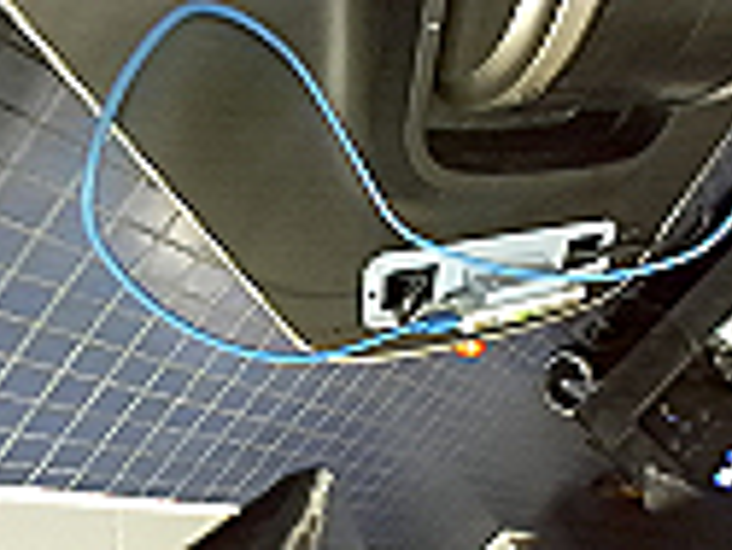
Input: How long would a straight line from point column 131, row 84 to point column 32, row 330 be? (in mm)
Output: 479 mm
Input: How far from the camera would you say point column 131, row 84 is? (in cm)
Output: 22.7 cm
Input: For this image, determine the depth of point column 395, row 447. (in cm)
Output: 104.0 cm
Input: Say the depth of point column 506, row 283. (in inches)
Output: 14.0 in
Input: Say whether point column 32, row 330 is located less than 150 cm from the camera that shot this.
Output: Yes
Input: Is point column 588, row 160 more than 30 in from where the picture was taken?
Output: No
